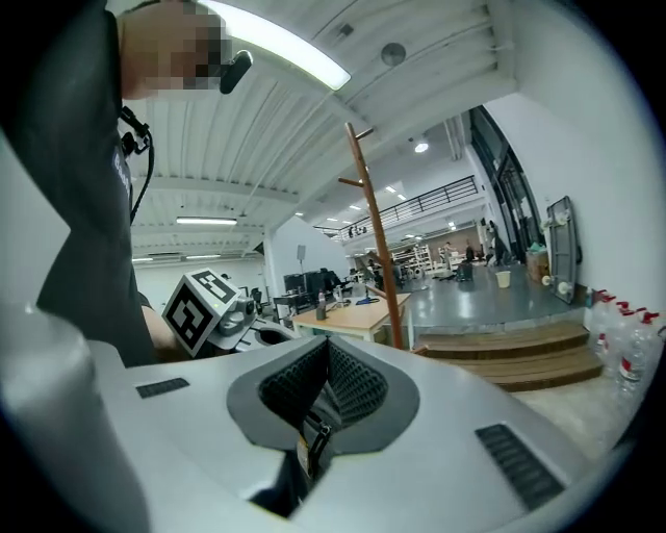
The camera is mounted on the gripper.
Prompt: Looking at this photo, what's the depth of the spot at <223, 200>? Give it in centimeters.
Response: 257

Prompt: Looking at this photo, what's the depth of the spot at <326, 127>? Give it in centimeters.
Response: 160

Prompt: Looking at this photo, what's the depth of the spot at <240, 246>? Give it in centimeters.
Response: 460

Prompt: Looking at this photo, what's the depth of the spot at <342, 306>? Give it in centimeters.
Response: 177

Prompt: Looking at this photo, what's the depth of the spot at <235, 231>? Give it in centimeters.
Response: 390

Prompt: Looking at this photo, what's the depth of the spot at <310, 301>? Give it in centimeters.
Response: 324

